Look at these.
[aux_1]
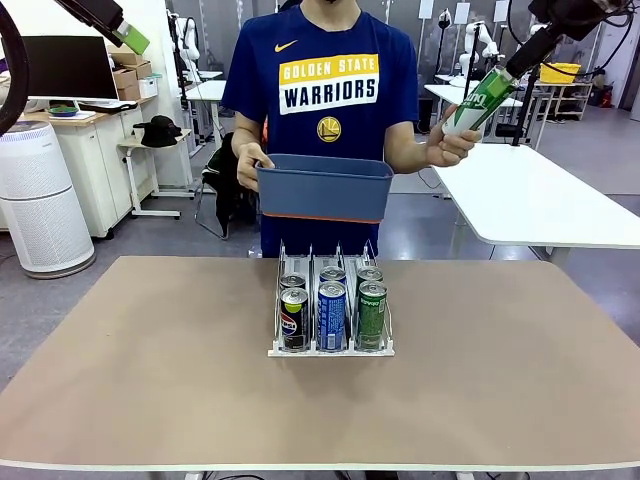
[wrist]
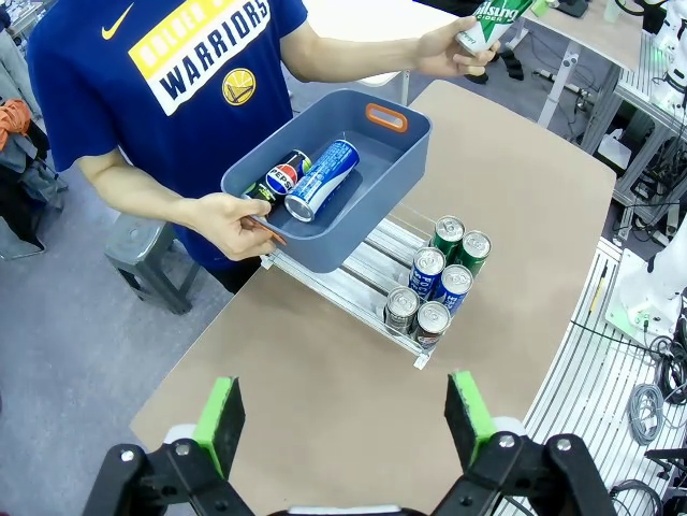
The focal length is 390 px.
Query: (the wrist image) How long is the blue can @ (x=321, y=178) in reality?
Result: 137 millimeters
